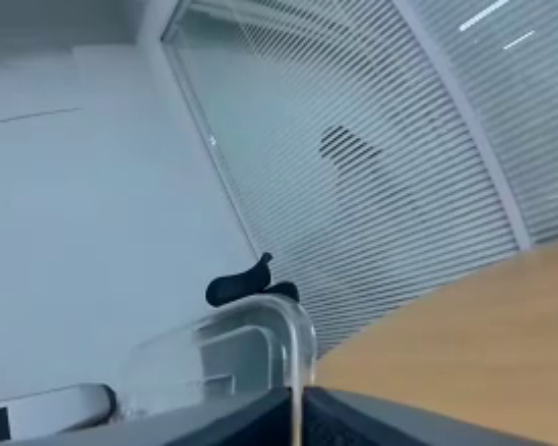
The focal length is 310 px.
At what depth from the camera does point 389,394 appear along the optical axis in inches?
16.76

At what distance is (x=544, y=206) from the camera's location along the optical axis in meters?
0.65

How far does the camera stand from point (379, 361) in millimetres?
548

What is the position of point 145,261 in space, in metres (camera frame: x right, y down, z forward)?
(-0.675, 0.192, 1.489)

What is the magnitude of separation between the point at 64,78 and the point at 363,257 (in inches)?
77.26

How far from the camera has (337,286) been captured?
49.23 inches

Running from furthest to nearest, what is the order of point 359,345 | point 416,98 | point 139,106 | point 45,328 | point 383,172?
point 139,106, point 45,328, point 383,172, point 416,98, point 359,345

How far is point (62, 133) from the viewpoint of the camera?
1481 mm

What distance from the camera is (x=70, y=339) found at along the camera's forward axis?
1204mm

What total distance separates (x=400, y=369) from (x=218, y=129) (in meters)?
1.41

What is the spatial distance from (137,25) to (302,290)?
6.828 ft

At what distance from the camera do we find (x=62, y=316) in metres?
1.22

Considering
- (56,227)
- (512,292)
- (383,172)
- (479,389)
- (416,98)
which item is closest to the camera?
(479,389)

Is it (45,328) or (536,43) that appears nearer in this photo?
(536,43)

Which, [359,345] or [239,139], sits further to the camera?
[239,139]

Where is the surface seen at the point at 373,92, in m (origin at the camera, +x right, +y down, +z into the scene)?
(0.300, -0.421, 0.925)

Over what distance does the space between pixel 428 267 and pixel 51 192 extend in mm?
1716

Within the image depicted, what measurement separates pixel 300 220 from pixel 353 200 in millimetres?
290

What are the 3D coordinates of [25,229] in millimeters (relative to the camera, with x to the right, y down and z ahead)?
(-1212, 19, 1250)

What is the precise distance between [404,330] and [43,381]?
1.47 meters

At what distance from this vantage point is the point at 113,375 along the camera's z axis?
4.067 ft

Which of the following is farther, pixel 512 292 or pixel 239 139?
pixel 239 139

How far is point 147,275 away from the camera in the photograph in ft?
4.83
